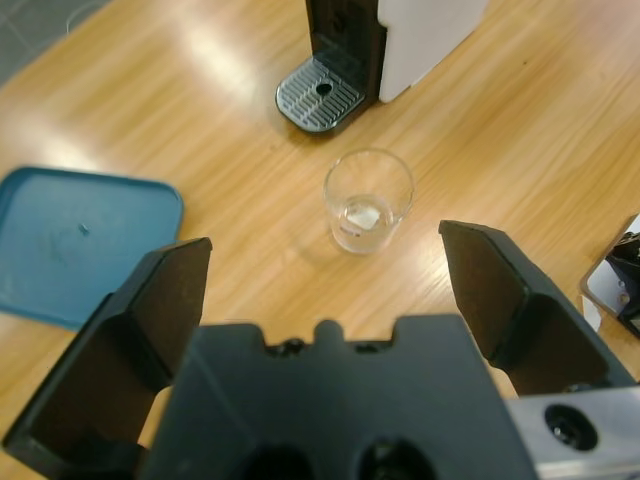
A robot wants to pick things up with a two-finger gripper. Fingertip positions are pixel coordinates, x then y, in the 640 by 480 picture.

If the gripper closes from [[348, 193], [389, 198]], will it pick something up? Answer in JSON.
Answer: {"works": false, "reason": "too_narrow"}

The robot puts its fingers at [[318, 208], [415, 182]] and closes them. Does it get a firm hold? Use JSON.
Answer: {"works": true}

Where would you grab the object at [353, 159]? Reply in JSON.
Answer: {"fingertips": [[318, 190], [420, 201]]}

